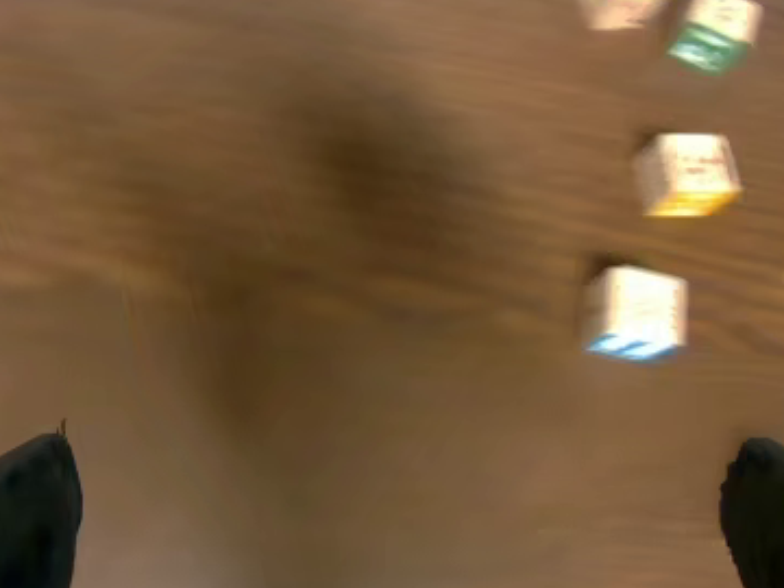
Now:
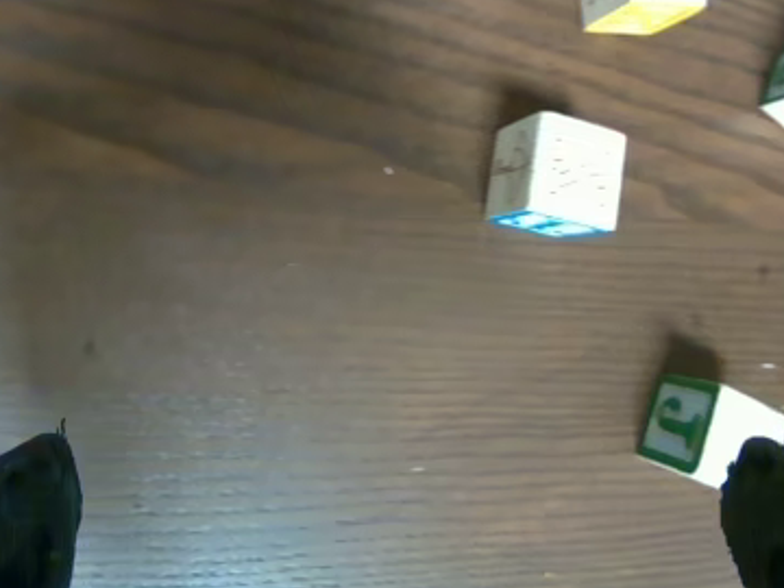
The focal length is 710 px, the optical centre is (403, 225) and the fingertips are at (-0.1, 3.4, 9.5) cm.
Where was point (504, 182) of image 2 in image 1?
[592, 320]
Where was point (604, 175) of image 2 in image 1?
[663, 308]
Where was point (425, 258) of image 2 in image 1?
[538, 375]
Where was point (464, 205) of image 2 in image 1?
[565, 339]
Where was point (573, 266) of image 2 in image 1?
[657, 385]
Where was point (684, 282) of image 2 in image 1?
[756, 400]
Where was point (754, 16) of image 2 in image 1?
out of view
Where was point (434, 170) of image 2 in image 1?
[541, 314]
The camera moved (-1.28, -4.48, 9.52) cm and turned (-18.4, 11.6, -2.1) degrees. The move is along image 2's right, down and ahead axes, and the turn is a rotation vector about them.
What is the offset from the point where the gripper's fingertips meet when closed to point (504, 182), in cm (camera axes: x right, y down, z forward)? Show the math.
Same point in image 1: (592, 320)
Lens distortion: small
Without the rotation = (592, 320) rotated by (18.4, -11.6, 2.1) degrees = (444, 94)
Disparity in y = 94 − 182 = -88 px
Pixels from centre = 94 − 225 = -131 px
Depth = (focal length × move down − pixels from centre × move ahead) ÷ disparity = (710 × (-4.48) − (-131) × 9.52) ÷ (-88) = (-3180.8 − (-1247.12)) ÷ (-88) = -1933.68 ÷ (-88) = 22.0 cm
Right of the camera = (x − centre x) × depth ÷ focal length = (504 − 403) × 22.0 ÷ 710 = 3.1 cm
Down from the camera = (y − centre y) × depth ÷ focal length = (182 − 225) × 22.0 ÷ 710 = -1.3 cm
From the fingertips = (right, down, depth) − fingertips = (3.1, -1.3, 22.0) − (-0.1, 3.4, 9.5) = (3.2, -4.7, 12.5) cm
Between the fingers? no
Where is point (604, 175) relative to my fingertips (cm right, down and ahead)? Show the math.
Same point in image 1: (663, 308)
Lens distortion: small
Without the rotation = (663, 308) rotated by (18.4, -11.6, 2.1) degrees = (511, 85)
Disparity in x = 511 − 604 = -93 px
Pixels from centre = 511 − 403 = 108 px
Depth = (focal length × move right − pixels from centre × move ahead) ÷ disparity = (710 × (-1.28) − 108 × 9.52) ÷ (-93) = (-908.8 − 1028.16) ÷ (-93) = -1936.96 ÷ (-93) = 20.8 cm
Right of the camera = (x − centre x) × depth ÷ focal length = (604 − 403) × 20.8 ÷ 710 = 5.9 cm
Down from the camera = (y − centre y) × depth ÷ focal length = (175 − 225) × 20.8 ÷ 710 = -1.5 cm
From the fingertips = (right, down, depth) − fingertips = (5.9, -1.5, 20.8) − (-0.1, 3.4, 9.5) = (6.0, -4.9, 11.3) cm
Between the fingers? no
